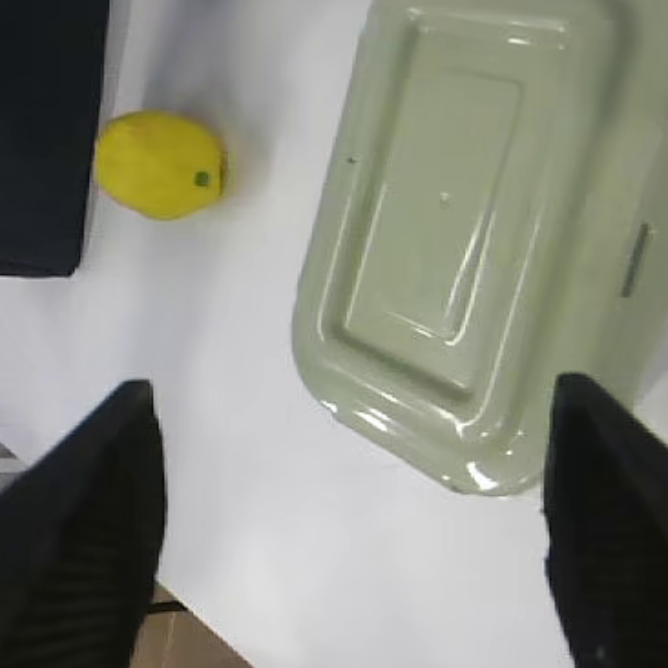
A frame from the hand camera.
Measured left/right from the fingertips, the lunch box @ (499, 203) sits 43 mm right.
In the pointing direction, the distance still to close between the jaws and the lunch box is 122 mm.
